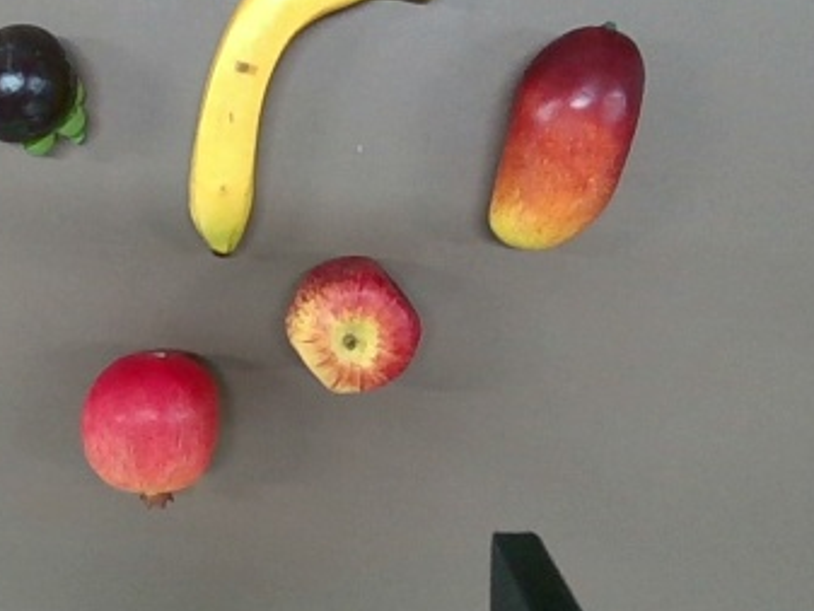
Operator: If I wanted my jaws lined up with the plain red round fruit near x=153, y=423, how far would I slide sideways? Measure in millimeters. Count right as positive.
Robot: -57
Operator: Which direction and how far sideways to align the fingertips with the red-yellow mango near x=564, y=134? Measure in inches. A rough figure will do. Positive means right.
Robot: 6
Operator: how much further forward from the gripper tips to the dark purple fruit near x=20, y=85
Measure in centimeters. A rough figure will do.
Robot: 32
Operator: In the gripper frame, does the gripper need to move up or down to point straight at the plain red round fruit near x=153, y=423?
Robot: down
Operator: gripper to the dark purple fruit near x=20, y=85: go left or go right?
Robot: left
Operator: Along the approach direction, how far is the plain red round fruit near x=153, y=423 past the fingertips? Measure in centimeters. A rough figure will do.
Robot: 32
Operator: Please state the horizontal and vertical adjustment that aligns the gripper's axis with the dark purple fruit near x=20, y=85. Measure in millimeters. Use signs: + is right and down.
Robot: (-122, -94)
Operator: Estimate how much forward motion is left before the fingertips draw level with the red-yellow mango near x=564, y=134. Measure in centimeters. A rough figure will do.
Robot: 30
